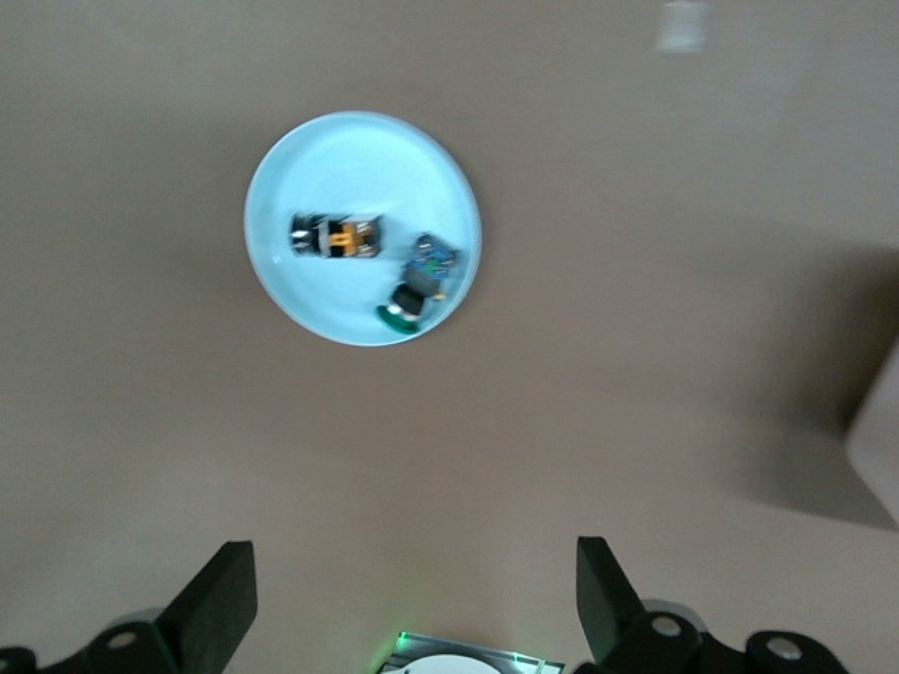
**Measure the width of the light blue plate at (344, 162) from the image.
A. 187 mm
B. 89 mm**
A

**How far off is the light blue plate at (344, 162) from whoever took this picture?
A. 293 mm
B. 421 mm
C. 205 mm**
B

